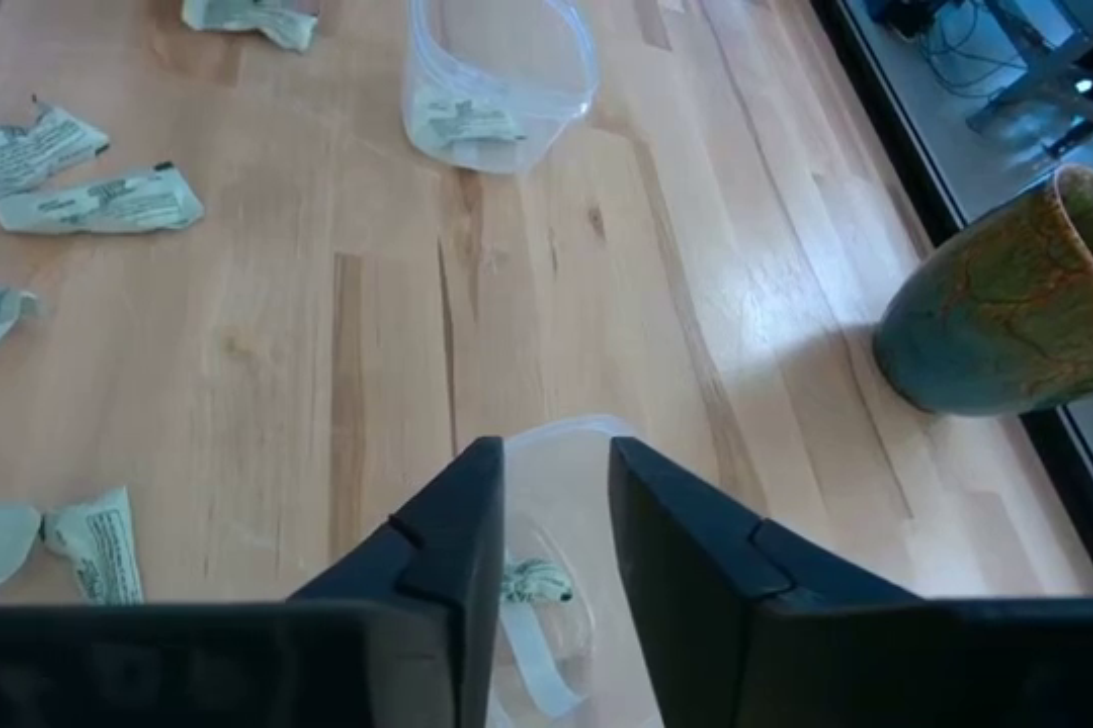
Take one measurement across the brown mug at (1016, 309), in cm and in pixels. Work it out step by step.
Actual size ≈ 9.9 cm
Opposite edges: (1016, 199), (1016, 411)
Size in the image = 411 - 199 = 212 px
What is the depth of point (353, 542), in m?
0.209
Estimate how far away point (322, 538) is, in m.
0.206
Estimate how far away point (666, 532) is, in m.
0.079
